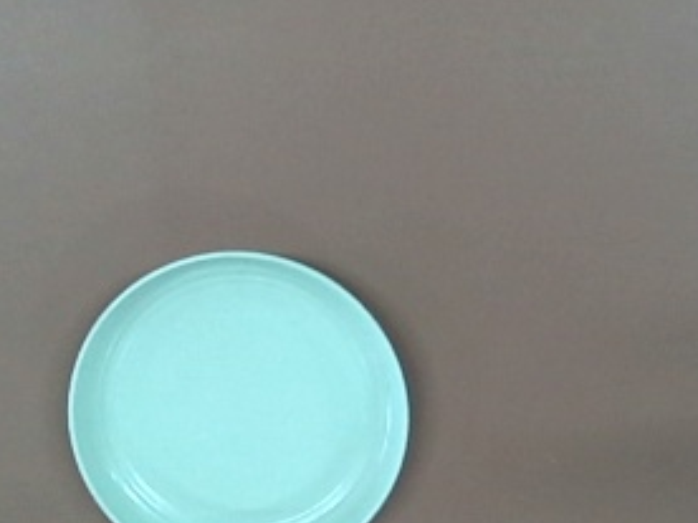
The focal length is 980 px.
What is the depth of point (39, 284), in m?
0.584
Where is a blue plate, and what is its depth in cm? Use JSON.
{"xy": [236, 408], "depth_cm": 59.2}
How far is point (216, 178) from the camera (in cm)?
57.1
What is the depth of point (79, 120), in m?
0.566
